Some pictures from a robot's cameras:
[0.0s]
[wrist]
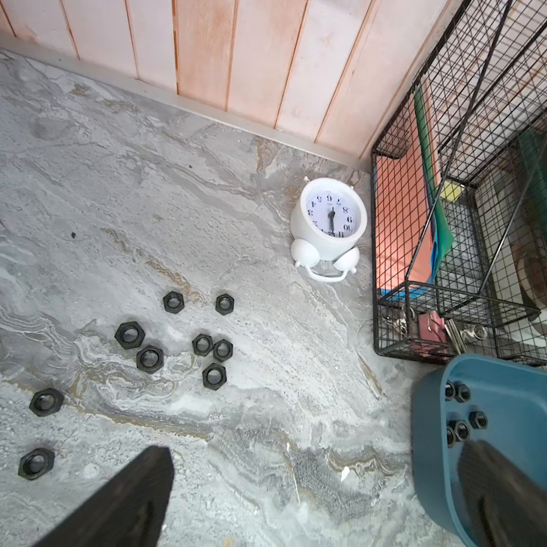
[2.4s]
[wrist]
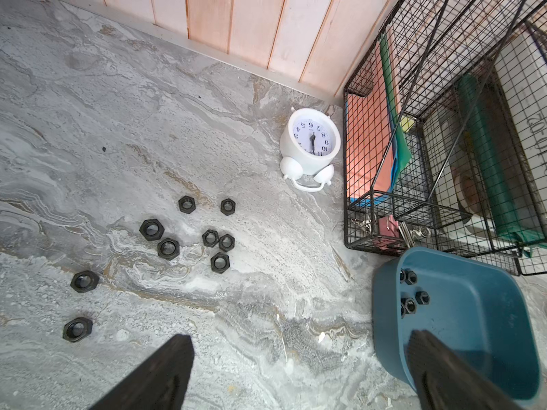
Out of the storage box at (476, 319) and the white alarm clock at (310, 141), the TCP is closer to the white alarm clock.
